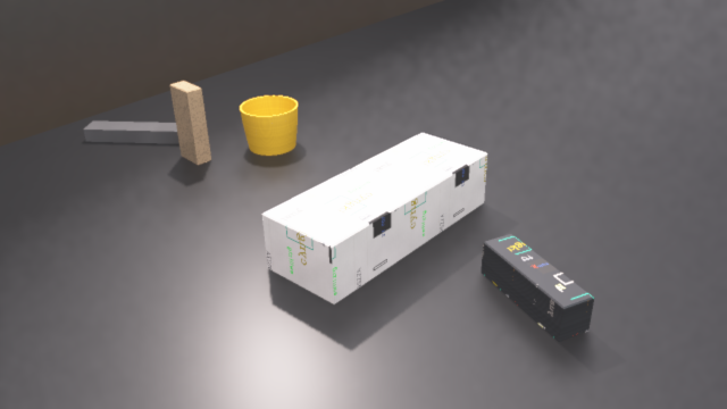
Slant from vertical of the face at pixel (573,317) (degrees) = 0 deg
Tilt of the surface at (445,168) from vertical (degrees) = 89 deg
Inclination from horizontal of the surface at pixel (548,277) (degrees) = 0 deg
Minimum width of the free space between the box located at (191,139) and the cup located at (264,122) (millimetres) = 34 millimetres
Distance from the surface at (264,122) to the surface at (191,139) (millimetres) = 65 millimetres
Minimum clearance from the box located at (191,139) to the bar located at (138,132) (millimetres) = 17 millimetres
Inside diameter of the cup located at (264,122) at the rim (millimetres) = 50 millimetres
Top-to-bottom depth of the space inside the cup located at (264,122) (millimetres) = 36 millimetres
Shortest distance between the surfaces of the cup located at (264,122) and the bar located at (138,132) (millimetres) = 49 millimetres
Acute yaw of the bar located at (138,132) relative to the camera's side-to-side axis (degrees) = 6 deg
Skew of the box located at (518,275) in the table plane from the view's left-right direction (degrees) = 64 deg
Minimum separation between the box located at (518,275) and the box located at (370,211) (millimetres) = 51 millimetres
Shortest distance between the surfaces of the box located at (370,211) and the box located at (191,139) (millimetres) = 169 millimetres
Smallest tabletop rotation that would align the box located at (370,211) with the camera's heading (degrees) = 42 deg
